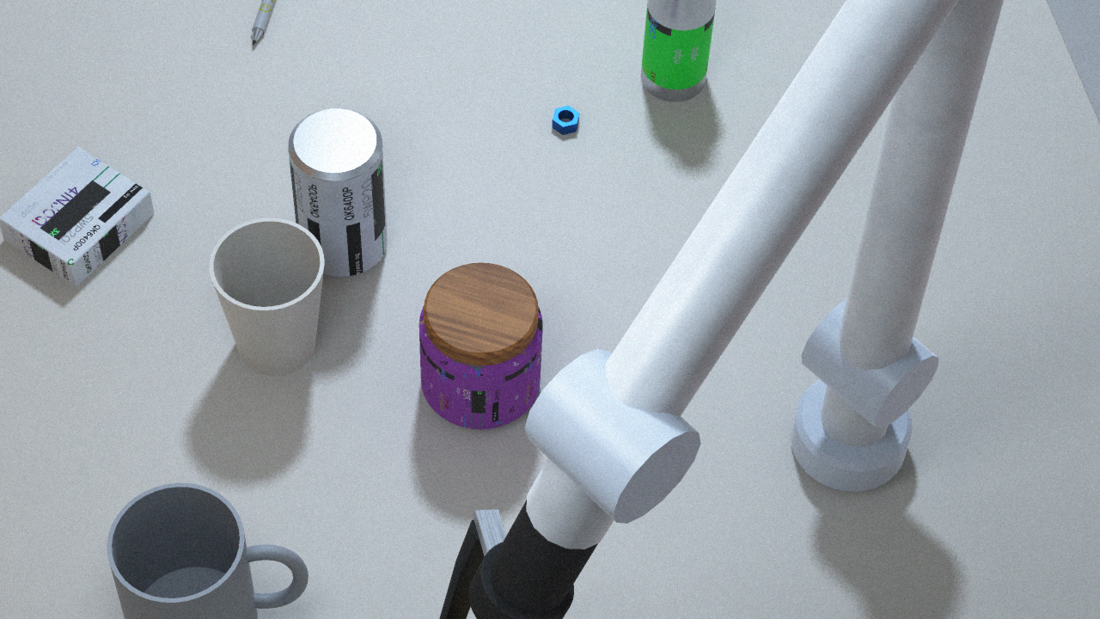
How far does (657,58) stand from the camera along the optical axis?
1731 millimetres

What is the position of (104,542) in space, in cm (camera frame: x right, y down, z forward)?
(-30.2, 15.8, 152.6)

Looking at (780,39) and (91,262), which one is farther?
(780,39)

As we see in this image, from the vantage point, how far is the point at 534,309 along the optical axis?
153.2cm

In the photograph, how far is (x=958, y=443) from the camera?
1591 millimetres

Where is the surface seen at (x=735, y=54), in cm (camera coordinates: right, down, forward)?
(14.8, -20.3, 179.5)

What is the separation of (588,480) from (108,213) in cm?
63.7

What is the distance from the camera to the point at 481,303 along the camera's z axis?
1533 mm

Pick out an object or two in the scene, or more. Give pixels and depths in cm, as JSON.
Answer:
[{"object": "nut", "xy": [565, 114], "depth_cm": 174.8}, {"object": "box", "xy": [76, 216], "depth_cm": 165.0}]

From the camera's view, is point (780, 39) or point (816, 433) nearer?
point (816, 433)

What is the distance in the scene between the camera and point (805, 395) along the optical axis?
1.57 m

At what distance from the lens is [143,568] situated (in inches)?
58.33

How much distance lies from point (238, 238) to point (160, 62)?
0.885 feet

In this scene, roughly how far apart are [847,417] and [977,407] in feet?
0.45

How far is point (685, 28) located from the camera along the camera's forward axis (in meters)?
1.70

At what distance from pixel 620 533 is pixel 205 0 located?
0.58m

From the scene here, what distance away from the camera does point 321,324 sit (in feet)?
5.36

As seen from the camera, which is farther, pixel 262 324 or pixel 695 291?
pixel 262 324
